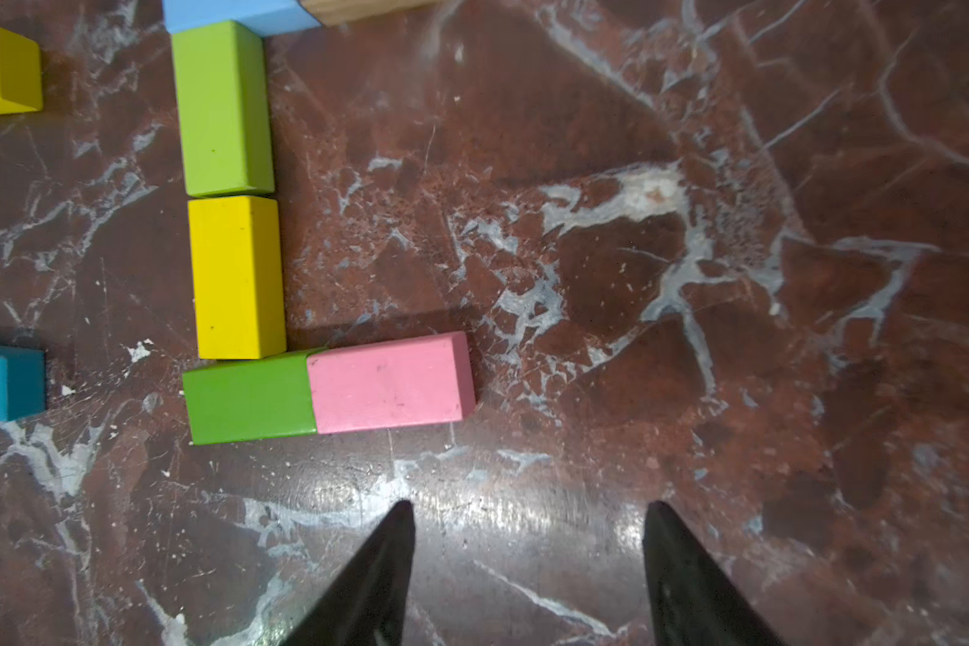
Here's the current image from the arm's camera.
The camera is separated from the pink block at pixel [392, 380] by 15.2 cm.
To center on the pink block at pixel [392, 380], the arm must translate left.
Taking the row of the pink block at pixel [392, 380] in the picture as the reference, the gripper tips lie below it.
